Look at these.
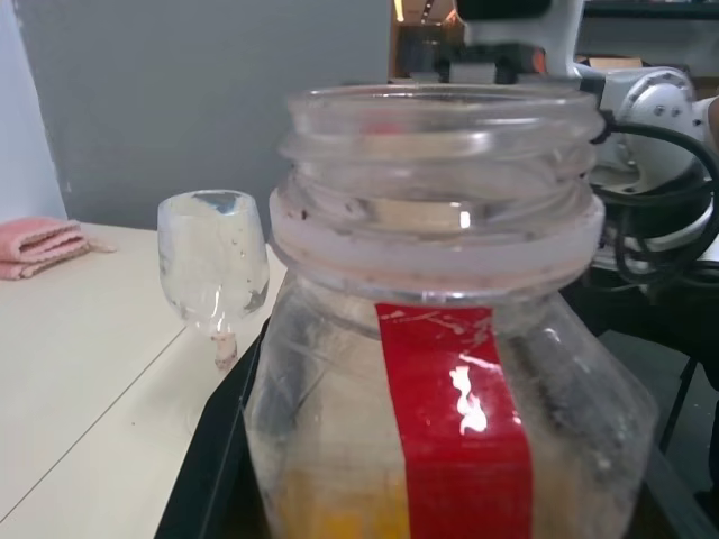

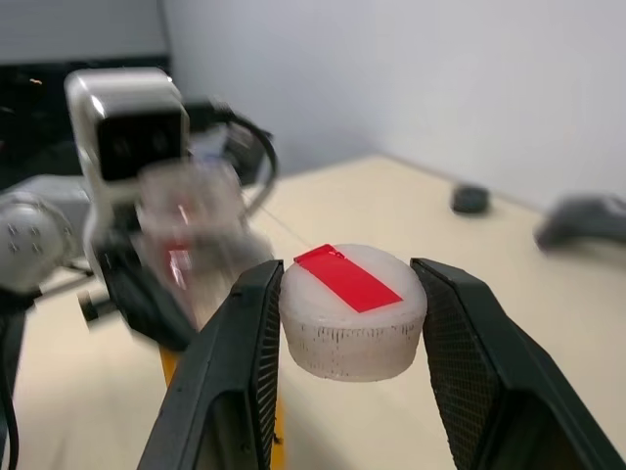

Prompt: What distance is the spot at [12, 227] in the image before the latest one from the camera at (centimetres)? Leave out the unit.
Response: 60

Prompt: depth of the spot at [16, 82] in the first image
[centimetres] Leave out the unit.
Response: 68

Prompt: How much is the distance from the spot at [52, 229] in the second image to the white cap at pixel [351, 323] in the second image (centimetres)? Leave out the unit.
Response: 25

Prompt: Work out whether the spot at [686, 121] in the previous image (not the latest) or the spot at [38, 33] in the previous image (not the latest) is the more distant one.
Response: spot at [38, 33] in the previous image (not the latest)

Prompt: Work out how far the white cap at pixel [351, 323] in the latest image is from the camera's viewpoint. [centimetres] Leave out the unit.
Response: 8

